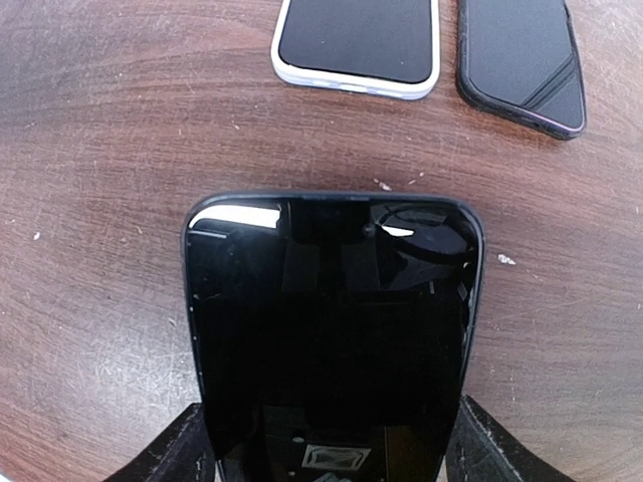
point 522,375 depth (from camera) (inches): 5.0
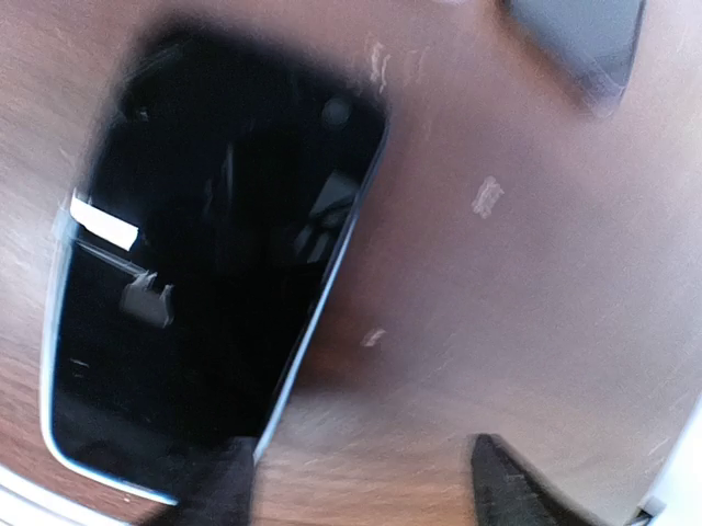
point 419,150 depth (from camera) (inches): 4.5
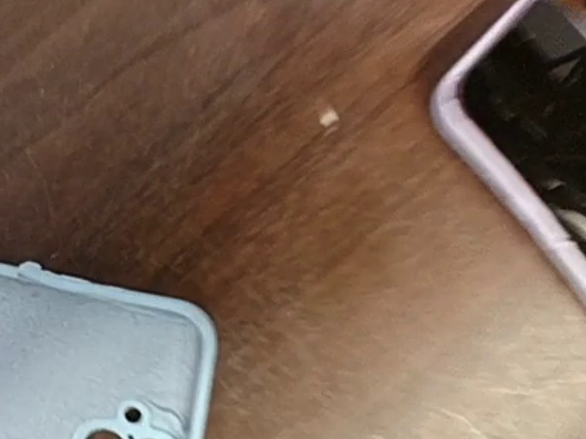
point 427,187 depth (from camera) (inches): 6.9
